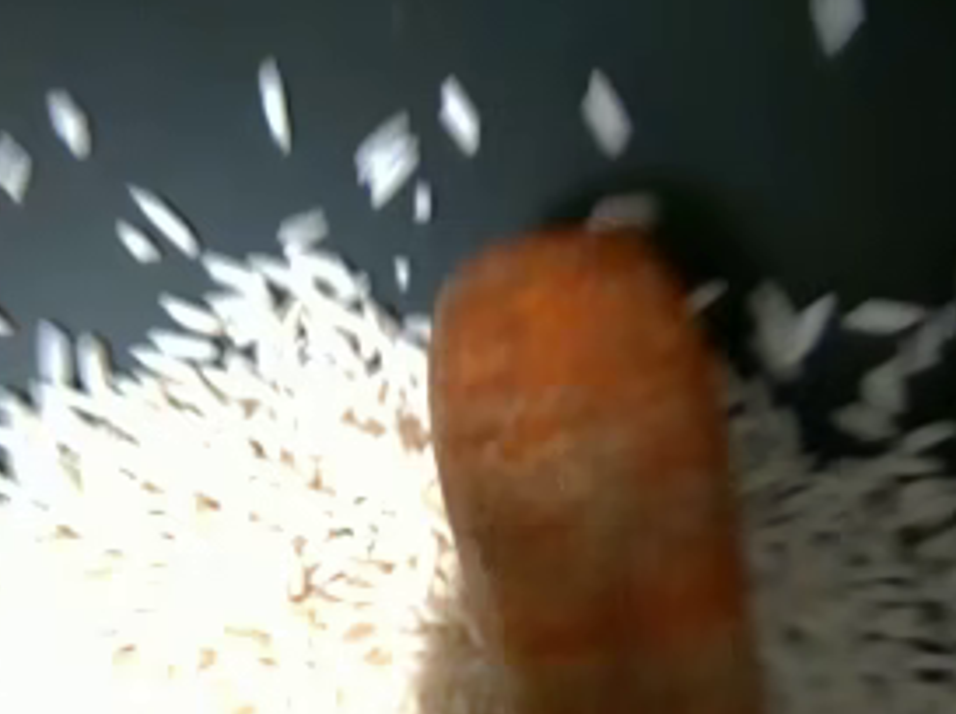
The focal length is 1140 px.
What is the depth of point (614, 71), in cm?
11.7
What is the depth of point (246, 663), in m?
0.13
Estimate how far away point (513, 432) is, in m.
0.10
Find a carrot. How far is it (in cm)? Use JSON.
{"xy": [572, 372], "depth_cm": 9.6}
